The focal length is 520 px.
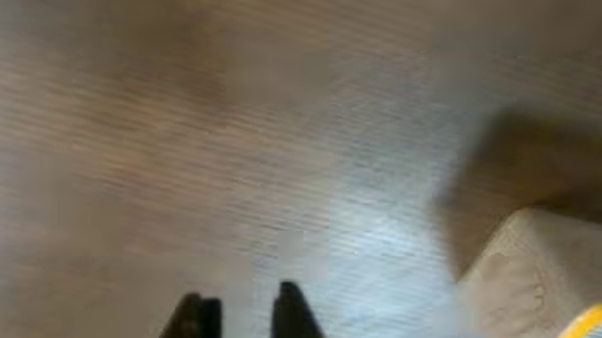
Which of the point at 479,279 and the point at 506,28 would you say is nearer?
the point at 506,28

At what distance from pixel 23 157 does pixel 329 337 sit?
0.10 m

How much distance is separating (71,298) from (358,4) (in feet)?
0.34

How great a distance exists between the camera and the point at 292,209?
0.13m

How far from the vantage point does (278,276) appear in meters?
0.14

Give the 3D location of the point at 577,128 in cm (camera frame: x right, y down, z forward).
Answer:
(5.9, -0.9, 12.1)

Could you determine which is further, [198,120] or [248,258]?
[248,258]

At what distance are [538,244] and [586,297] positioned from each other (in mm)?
15

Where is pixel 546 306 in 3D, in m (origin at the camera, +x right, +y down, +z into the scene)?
(0.049, 0.028, 0.116)

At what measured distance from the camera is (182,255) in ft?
0.43

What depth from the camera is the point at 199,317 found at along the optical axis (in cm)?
8.0

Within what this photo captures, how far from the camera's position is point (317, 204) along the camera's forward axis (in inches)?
4.94

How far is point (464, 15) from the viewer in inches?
4.08

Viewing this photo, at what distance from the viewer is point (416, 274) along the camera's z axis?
14.2 cm

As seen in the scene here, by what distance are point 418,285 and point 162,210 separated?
0.07 m

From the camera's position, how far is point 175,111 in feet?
0.35

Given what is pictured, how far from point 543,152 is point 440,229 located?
0.03m

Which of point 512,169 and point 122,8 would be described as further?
point 512,169

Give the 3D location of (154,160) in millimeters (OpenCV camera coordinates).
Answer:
(-33, -2, 114)

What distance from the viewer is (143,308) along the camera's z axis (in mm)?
140

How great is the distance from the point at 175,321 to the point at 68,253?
6.2cm
